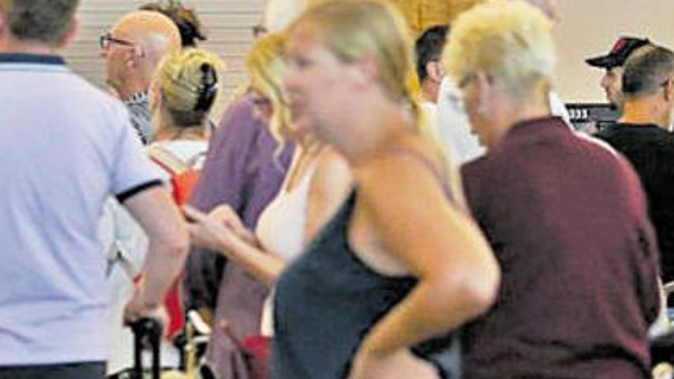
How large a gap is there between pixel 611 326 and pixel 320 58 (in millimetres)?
1257

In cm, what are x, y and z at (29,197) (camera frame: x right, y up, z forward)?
(-65, -2, 1044)

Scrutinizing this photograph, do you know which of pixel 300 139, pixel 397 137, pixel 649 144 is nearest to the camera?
pixel 397 137

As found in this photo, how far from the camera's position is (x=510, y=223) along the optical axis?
9282 mm

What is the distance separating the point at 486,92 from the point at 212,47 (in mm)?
17891

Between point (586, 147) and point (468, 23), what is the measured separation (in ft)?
1.11

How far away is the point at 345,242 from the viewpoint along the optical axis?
8159 millimetres

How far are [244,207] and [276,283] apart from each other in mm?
2788

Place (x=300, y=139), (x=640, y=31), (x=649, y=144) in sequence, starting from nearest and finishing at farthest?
(x=300, y=139)
(x=649, y=144)
(x=640, y=31)

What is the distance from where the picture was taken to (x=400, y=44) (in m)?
8.33

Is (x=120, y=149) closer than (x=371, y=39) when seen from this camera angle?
No

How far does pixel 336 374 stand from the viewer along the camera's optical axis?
8.22 meters

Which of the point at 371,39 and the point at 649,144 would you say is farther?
the point at 649,144

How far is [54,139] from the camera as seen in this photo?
10454 mm

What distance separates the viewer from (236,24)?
2739 cm

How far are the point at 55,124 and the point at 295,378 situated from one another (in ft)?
7.49

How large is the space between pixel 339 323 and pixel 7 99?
7.70ft

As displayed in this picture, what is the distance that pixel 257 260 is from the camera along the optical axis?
9860mm

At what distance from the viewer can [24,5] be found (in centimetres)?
1046

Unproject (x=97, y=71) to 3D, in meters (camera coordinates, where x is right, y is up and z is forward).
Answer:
(-1.31, 0.65, 26.96)

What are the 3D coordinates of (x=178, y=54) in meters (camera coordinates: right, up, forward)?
(-0.41, 0.35, 12.79)

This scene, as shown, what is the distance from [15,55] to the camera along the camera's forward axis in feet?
34.5
